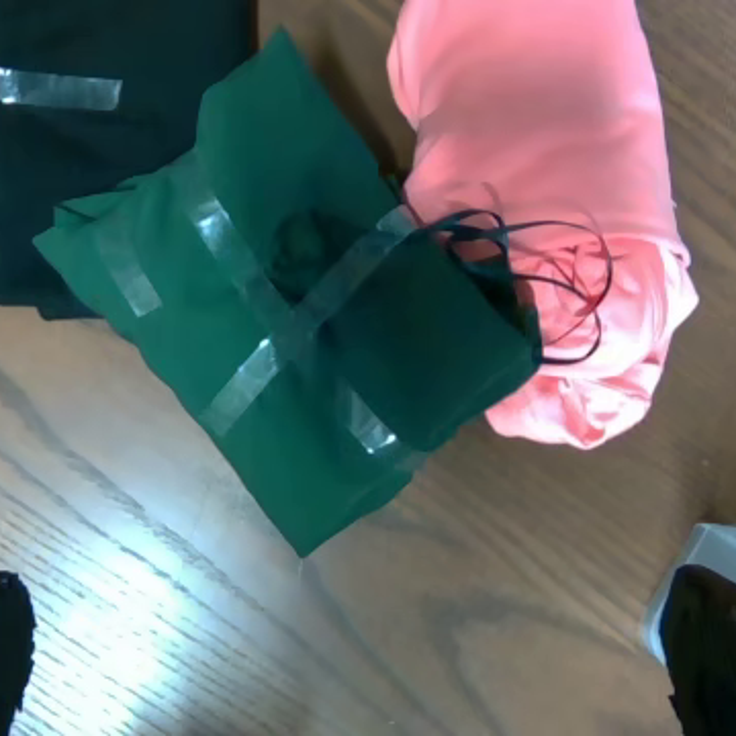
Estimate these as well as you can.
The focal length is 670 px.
Which way is the salmon-pink garment near x=522, y=74 from the hand, and how far along each of the hand's axes?
0.081 m to the right, 0.061 m up, 0.241 m forward.
